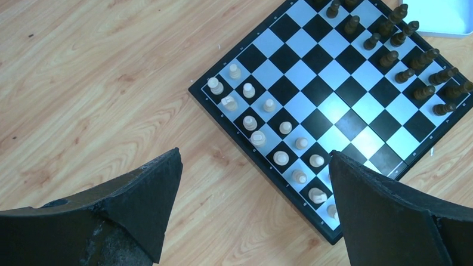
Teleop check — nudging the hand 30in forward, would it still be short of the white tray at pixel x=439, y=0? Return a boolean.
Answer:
False
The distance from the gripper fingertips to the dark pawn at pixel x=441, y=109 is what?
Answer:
Distance is 12in.
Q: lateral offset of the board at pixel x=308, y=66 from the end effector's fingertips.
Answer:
My estimate is 3in to the right.
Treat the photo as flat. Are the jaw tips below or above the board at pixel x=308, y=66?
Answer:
In the photo, the jaw tips are below the board at pixel x=308, y=66.
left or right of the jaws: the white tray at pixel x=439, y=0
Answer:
Looks like right.
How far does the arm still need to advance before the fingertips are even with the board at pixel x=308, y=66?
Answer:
Roughly 8in ahead of the tips.
